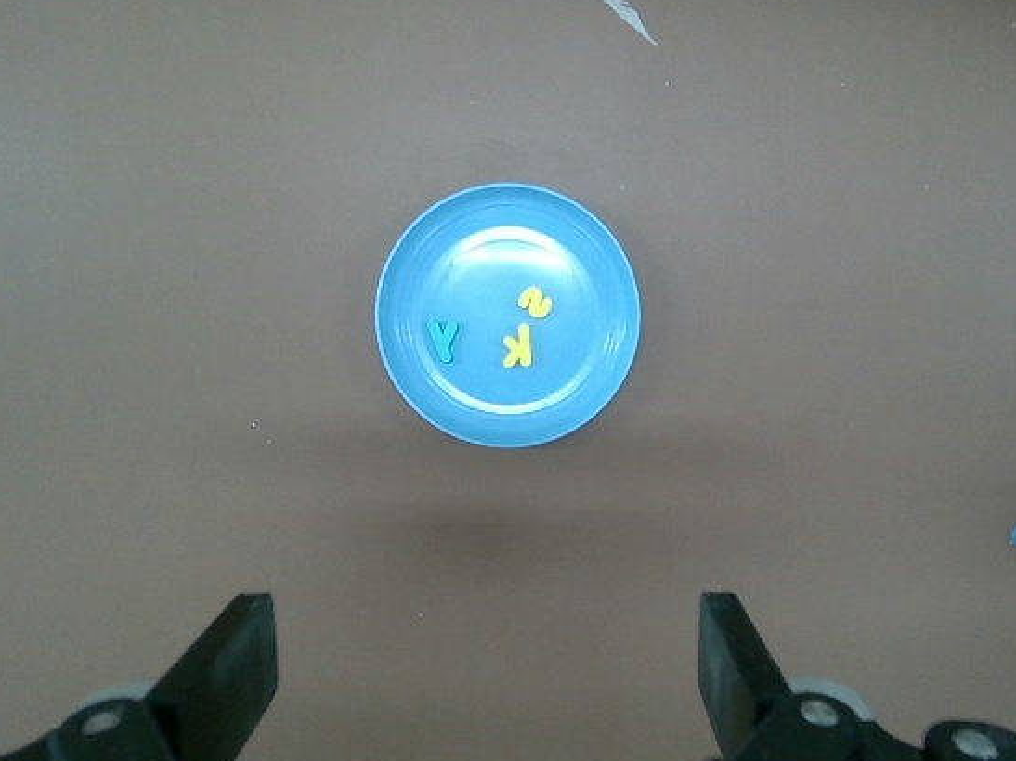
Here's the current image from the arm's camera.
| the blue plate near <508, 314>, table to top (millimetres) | 19 |
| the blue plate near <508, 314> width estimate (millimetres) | 197 |
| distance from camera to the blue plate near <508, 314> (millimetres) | 554 |
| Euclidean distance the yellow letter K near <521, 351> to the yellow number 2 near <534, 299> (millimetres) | 41 |
